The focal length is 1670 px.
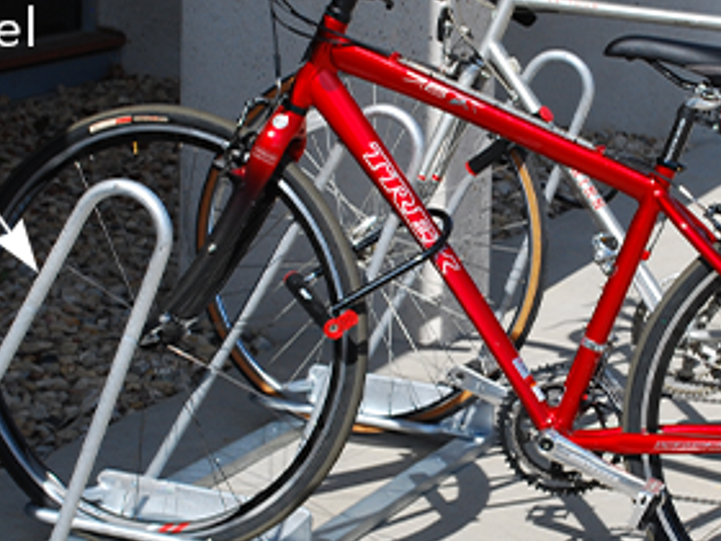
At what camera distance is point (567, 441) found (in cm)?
337

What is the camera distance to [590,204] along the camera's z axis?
380 centimetres

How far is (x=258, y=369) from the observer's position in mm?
4299

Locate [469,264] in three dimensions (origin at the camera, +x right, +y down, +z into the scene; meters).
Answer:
(0.33, -0.02, 5.05)

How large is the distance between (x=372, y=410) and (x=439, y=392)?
0.18 m

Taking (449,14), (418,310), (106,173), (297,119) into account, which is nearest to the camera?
(297,119)

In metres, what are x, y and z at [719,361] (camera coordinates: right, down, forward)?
(0.82, 0.21, 3.78)

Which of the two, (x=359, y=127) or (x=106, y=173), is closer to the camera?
(x=359, y=127)

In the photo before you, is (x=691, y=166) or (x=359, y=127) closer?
(x=359, y=127)

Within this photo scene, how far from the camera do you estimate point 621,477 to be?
3.28m

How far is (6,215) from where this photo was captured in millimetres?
3539

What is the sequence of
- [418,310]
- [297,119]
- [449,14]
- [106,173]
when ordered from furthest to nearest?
[106,173] > [418,310] > [449,14] > [297,119]

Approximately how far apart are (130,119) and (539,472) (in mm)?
1136

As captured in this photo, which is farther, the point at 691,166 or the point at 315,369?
the point at 691,166

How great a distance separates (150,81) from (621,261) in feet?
18.8

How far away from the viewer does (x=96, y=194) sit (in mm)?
2859

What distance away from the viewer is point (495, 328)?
3.42 m

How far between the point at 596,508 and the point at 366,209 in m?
1.33

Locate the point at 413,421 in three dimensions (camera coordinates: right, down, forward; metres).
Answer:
(0.14, 0.39, 4.33)

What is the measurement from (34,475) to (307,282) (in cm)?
79

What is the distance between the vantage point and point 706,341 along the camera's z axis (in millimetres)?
3708

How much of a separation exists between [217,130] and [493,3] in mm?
969

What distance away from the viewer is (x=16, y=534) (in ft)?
12.3
